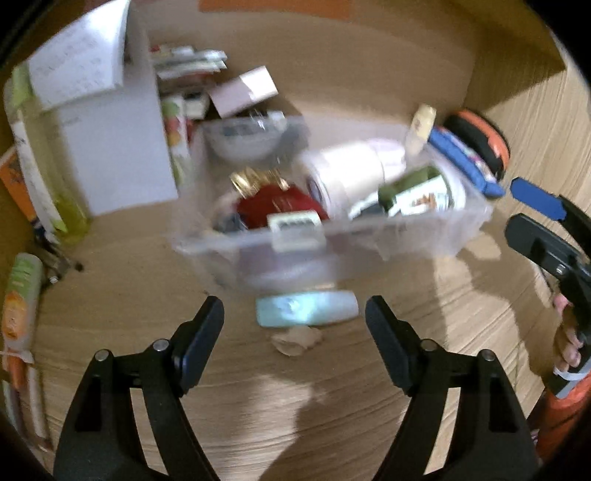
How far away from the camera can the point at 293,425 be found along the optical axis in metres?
0.106

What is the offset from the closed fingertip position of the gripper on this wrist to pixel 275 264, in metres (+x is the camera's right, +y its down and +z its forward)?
(-0.012, -0.020, 0.004)

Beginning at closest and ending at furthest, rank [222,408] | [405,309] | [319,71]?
[222,408] → [405,309] → [319,71]

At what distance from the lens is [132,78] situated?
4.53 inches

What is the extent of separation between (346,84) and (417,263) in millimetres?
285

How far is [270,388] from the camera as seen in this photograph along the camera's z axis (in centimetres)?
12.2

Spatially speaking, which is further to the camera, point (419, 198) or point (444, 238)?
point (444, 238)

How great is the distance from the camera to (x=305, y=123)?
0.727 feet

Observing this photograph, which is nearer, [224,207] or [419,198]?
[419,198]

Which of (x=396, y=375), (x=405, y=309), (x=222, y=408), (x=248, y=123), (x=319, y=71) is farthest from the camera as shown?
(x=319, y=71)

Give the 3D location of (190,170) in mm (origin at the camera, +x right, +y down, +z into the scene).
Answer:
(-73, -49, 142)

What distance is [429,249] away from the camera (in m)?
0.189

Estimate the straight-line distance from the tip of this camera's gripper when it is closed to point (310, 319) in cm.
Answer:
2.8

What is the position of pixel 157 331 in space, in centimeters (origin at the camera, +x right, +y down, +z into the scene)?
(-10.1, 6.7, 13.4)

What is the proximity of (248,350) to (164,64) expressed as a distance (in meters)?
0.270

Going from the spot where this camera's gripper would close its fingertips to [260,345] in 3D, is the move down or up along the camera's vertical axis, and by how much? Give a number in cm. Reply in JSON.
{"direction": "down", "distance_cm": 3.7}

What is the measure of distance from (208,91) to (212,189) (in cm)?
11.4

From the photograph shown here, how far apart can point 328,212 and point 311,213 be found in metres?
0.028

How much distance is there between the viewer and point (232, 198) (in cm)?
17.4

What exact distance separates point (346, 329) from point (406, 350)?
0.293 feet

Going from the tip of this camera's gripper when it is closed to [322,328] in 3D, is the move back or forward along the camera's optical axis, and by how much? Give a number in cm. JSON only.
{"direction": "forward", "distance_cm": 2.3}

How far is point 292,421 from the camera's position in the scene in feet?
0.354

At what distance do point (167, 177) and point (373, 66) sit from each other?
342 mm

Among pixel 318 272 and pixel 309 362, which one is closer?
pixel 309 362

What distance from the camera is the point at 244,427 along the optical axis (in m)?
0.102

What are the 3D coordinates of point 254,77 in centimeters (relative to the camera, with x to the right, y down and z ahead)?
(-4.5, -17.9, 20.2)

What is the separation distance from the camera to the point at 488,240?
243 millimetres
